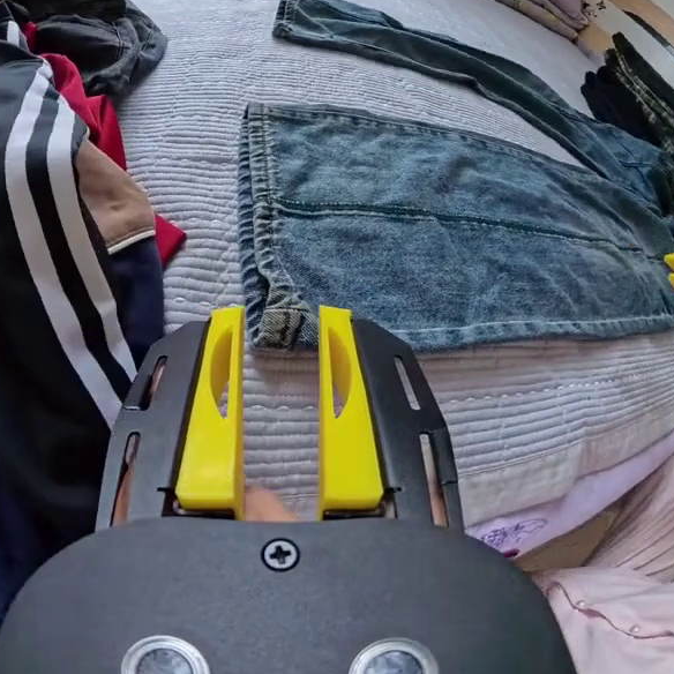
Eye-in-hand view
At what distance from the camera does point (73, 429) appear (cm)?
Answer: Looks like 11.9 cm.
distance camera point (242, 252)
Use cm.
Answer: About 22.2 cm.
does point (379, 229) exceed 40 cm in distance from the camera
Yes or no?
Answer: No.
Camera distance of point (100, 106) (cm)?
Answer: That's 17.8 cm.
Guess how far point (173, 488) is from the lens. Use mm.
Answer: It's 61 mm away.
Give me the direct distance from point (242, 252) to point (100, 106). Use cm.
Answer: Just about 18.6 cm.
